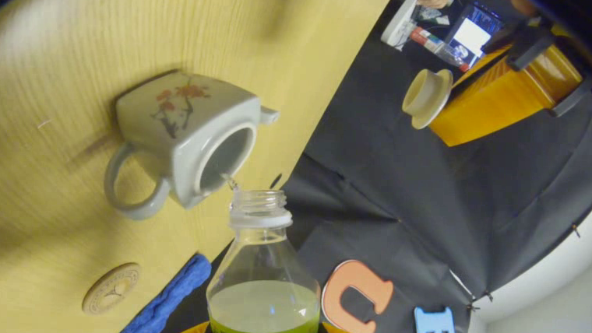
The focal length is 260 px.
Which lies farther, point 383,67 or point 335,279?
point 383,67

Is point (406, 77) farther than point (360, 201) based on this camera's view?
No

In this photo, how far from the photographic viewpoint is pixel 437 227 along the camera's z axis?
3.558ft

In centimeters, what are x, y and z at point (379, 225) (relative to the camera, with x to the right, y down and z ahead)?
(39.8, 29.5, 109.4)

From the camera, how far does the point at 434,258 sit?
117.1 cm

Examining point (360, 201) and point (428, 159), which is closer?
point (428, 159)

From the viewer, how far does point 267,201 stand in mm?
120

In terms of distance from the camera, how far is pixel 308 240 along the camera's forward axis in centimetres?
84.0

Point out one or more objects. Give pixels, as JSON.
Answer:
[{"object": "green-labelled water bottle", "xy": [262, 319]}, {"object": "white teapot", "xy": [183, 137]}, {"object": "round coaster", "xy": [111, 289]}, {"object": "wooden table", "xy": [27, 86]}, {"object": "teapot lid", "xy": [421, 96]}]

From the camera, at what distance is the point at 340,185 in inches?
44.64

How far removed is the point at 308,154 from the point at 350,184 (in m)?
0.252

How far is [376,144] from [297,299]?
3.120 feet

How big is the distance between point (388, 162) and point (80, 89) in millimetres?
1039

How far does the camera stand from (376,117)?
3.076 feet

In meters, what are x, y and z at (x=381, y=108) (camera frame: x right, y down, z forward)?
(0.341, -0.277, 0.947)

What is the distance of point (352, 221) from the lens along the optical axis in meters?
1.017

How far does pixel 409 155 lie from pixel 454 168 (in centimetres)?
22.7

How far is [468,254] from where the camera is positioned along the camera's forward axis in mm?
1070
